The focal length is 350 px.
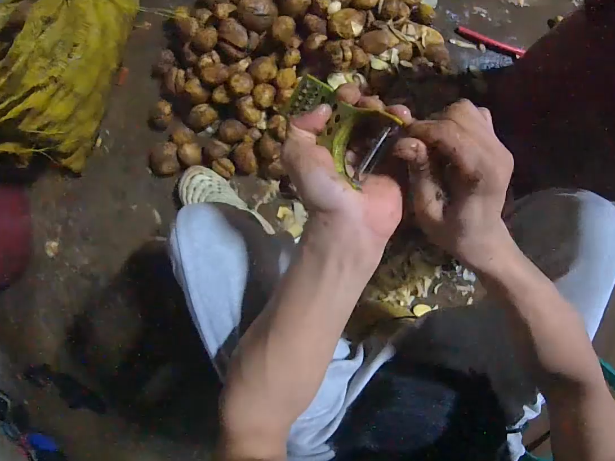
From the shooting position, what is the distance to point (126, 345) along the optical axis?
36.47 inches

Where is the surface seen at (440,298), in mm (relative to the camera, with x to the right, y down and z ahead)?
(339, 176, 829)

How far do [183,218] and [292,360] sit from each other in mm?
172

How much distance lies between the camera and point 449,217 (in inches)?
8.59

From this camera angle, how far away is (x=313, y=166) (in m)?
0.222

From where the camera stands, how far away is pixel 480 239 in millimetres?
223

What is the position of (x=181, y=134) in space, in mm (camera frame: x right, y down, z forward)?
(-317, -236, 796)

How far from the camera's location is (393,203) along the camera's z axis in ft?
0.760

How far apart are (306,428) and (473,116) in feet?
1.247

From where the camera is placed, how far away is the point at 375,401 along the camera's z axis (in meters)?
0.405

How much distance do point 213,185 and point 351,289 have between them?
0.596 metres

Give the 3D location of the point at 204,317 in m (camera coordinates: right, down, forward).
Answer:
(-0.103, 0.085, 0.326)

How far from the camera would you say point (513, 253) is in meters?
0.252

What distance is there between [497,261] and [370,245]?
0.107 metres

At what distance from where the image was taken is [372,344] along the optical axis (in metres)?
0.474

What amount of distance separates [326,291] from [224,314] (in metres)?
0.129

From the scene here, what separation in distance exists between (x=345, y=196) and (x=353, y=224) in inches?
0.77

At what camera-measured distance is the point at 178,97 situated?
780mm
